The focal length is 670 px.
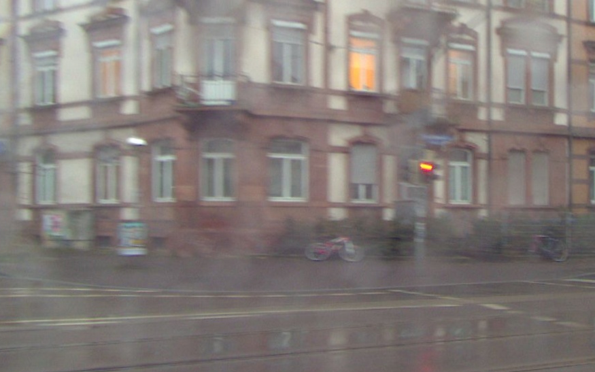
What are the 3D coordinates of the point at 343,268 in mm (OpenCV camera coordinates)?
(1222, 2130, 17768)

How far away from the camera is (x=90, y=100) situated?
2514 centimetres

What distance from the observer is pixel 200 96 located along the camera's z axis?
22.2 m

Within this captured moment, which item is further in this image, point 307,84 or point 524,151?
point 524,151

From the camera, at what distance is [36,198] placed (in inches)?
1064

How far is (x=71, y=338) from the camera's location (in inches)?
985

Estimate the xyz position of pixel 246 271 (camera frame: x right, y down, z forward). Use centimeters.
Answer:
(-132, 213, 1748)

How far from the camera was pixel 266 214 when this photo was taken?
2195 centimetres

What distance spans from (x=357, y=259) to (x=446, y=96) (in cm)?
775

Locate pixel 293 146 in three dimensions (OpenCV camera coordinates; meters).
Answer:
(-0.13, -1.28, 22.91)

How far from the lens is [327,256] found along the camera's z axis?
2073cm

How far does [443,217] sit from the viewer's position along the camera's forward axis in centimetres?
2054

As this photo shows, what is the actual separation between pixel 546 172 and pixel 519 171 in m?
1.30

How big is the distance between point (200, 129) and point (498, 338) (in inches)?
605

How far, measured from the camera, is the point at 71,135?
2581cm

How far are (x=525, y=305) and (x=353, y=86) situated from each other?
1401 centimetres

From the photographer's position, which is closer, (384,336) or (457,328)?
(384,336)

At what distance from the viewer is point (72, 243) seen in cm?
2485

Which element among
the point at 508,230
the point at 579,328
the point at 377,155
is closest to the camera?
the point at 579,328

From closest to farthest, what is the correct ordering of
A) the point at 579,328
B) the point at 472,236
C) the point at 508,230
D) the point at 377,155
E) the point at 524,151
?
the point at 579,328
the point at 508,230
the point at 472,236
the point at 377,155
the point at 524,151

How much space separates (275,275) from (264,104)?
728 cm

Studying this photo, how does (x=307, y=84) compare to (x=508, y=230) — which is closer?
(x=508, y=230)

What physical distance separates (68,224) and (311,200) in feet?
30.6
